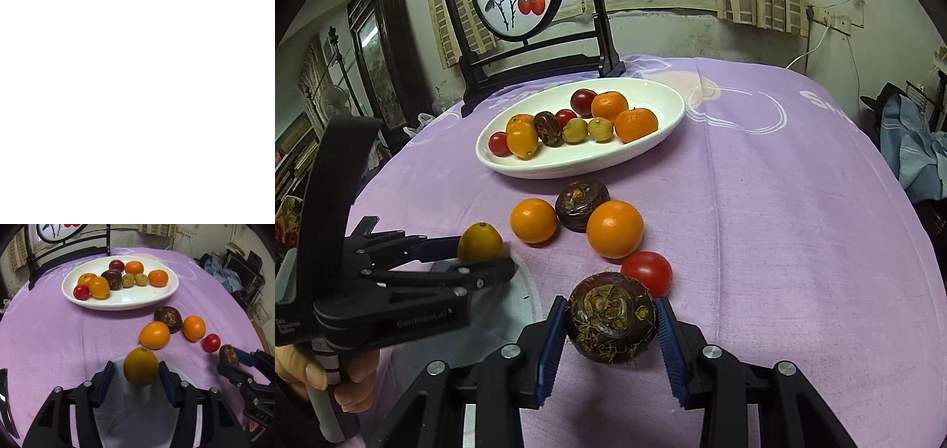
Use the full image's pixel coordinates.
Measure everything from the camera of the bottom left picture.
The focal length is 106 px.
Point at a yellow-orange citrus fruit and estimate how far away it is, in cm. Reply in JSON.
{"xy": [141, 366], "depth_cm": 9.2}
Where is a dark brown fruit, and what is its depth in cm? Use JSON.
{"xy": [168, 319], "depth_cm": 14.2}
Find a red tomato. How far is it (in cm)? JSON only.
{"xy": [212, 342], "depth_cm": 12.9}
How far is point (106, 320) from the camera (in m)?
0.155
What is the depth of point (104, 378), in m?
0.084
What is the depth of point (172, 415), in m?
0.094
